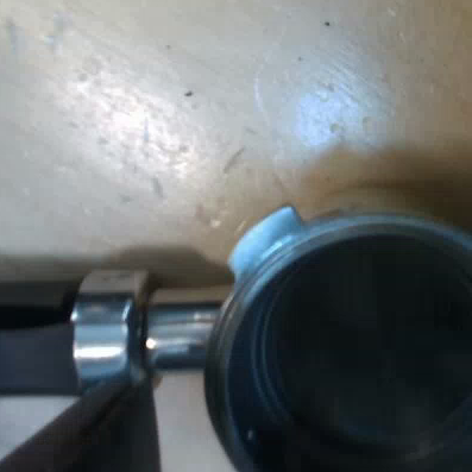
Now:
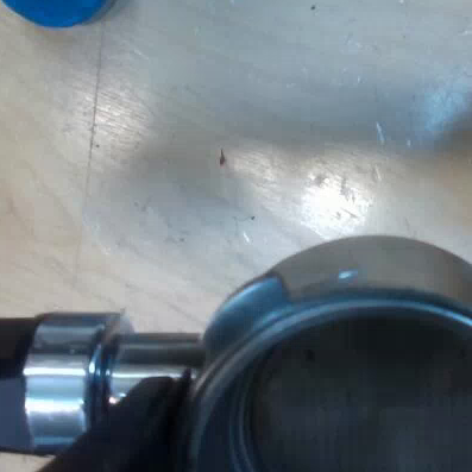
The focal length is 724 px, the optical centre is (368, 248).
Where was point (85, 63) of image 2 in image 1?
out of view
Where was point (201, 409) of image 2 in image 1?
on the gripper
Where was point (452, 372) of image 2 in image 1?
moved
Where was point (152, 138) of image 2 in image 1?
out of view
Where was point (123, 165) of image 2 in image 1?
out of view
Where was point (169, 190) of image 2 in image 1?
out of view
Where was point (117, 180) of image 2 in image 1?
out of view
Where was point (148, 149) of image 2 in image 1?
out of view
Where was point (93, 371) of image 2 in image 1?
moved
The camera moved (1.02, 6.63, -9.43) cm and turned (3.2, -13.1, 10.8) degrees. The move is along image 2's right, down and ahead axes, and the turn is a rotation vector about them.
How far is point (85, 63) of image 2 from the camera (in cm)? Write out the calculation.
Match in image 1: out of view, so can't triangulate
Depth by eye ≈ 27.6 cm
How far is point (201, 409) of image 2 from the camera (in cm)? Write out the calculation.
Match in image 1: it moves with the camera, so can't triangulate
Depth by eye ≈ 9.7 cm
